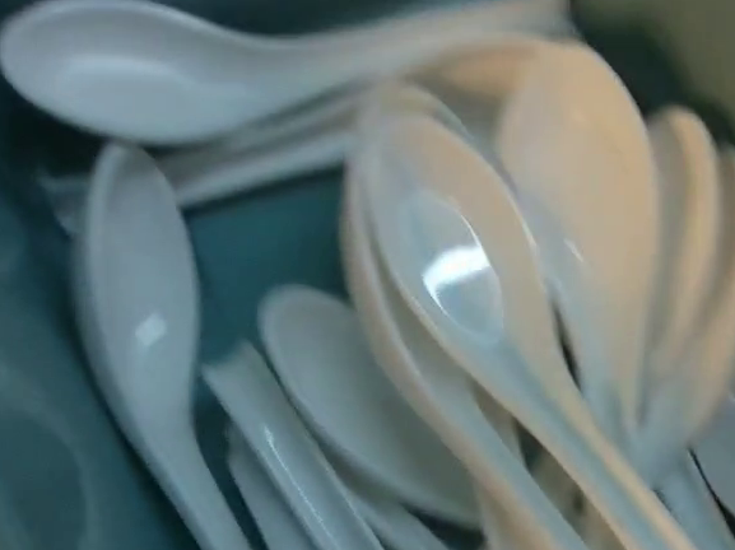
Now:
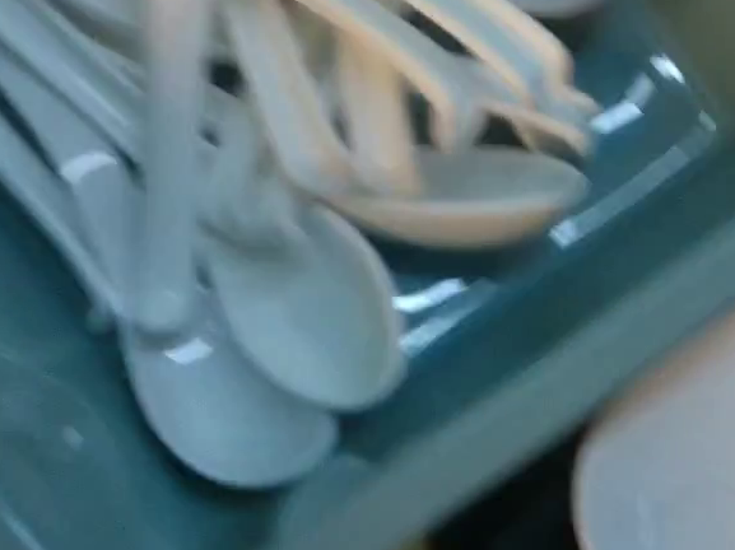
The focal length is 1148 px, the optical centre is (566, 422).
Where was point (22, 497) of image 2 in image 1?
out of view
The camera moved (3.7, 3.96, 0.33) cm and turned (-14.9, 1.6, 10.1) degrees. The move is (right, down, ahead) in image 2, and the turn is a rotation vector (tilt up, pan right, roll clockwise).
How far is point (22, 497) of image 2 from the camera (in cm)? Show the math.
In image 1: out of view, so can't triangulate
Depth ≈ 20.3 cm
